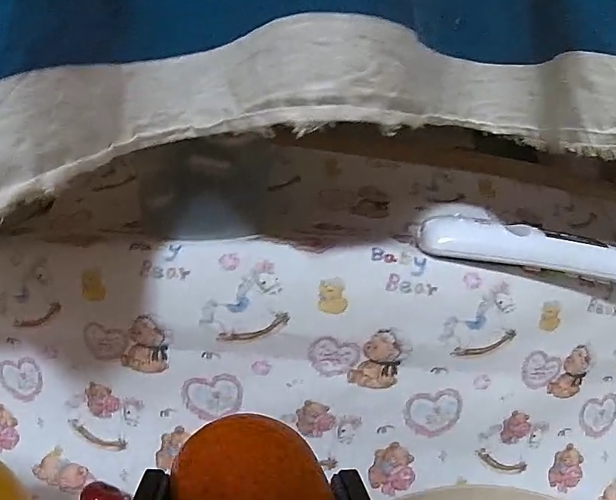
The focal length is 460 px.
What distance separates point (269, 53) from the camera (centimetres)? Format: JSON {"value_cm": 18.1}
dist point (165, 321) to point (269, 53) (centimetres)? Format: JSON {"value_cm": 15.0}
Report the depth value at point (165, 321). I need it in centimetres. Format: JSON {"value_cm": 24.3}
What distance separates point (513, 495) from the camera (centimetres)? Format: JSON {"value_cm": 21.5}
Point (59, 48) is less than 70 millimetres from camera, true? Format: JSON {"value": false}
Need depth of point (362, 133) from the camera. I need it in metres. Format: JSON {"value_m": 0.389}
